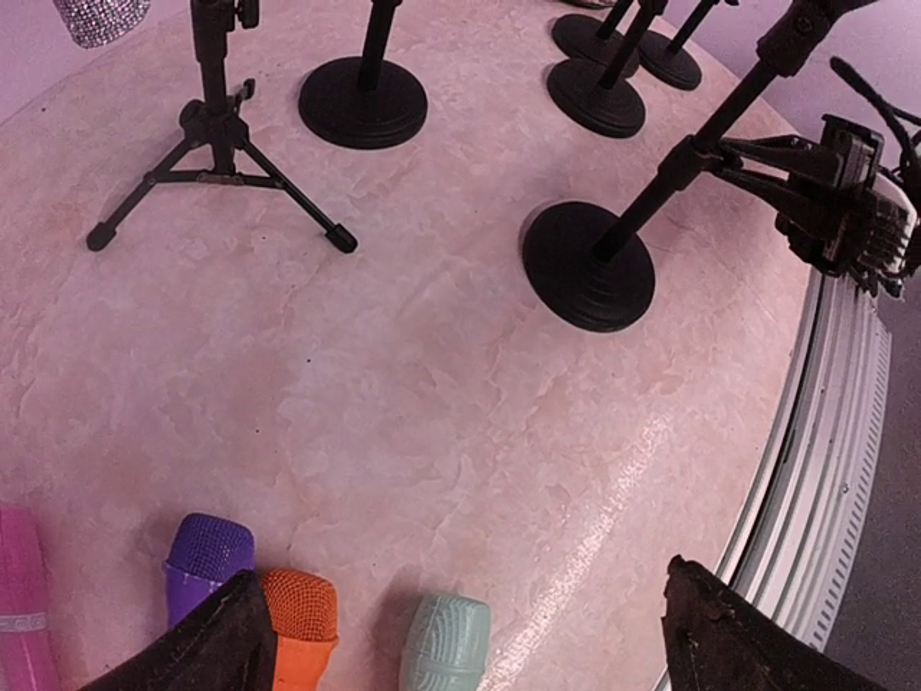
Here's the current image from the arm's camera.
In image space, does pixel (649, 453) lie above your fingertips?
yes
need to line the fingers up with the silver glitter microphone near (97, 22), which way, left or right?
left
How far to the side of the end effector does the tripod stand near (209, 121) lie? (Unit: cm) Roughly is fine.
15 cm to the left
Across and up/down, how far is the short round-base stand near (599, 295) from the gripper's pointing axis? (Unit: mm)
102 mm to the right and 40 mm down
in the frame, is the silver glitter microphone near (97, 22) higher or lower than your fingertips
higher
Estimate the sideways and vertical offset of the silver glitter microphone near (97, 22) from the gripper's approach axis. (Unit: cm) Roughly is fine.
14 cm to the left and 14 cm up
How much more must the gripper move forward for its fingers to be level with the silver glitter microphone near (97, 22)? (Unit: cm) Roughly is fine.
11 cm
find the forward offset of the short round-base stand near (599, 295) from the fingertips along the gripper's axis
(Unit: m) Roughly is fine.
0.28 m
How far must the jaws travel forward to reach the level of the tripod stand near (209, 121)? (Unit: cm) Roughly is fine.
24 cm
